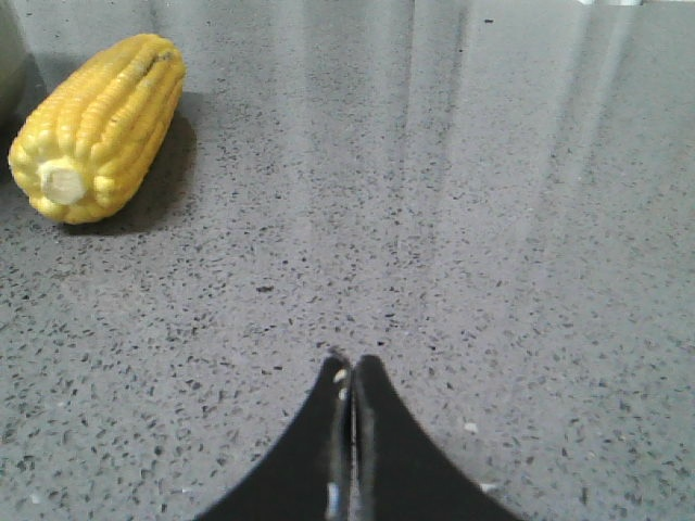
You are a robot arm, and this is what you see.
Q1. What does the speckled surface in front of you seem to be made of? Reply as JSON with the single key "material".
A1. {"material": "speckled stone, such as granite"}

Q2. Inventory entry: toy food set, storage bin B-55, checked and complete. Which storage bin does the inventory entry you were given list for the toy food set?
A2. Bin B-55

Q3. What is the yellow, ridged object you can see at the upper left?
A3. An ear of corn

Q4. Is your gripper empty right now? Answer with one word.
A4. Yes

Q5. What's the remaining forward stroke to the corn at (99, 124) in centimeters? No need to be exact. Digits only.
A5. 11

Q6. Tell me how to nudge the arm so it's aiming right at the corn at (99, 124). Answer in centimeters. No need to be exact.
A6. left by 10 / up by 4

